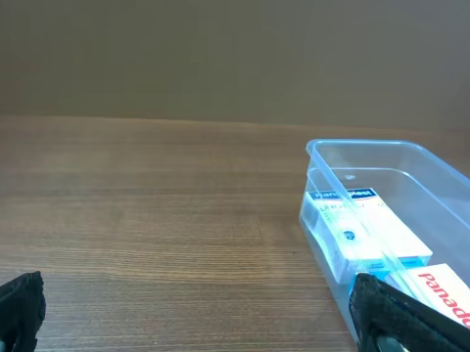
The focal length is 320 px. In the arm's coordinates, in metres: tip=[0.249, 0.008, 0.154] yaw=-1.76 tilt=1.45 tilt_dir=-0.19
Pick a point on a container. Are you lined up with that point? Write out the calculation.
Container: at (458, 219)
Spot straight below the gripper: below the picture
Offset right in the picture ≈ 0.257 m
Offset up in the picture ≈ 0.173 m
Picture right, in the arm's axes = (cos(yaw), sin(yaw)) = (cos(-1.76), sin(-1.76)) = (-0.188, -0.982)
Picture up, in the arm's axes = (-sin(yaw), cos(yaw)) = (0.982, -0.188)
Move = offset right · picture right + offset up · picture up = 0.257 · (-0.188, -0.982) + 0.173 · (0.982, -0.188) = (0.122, -0.285) m
New position = tip + move = (0.249, 0.008) + (0.122, -0.285) = (0.371, -0.277) m
Length of the move = √(0.122² + (-0.285)²) = 0.310 m
Lined up (within 0.02 m)? 0.310 ≥ 0.02, so no
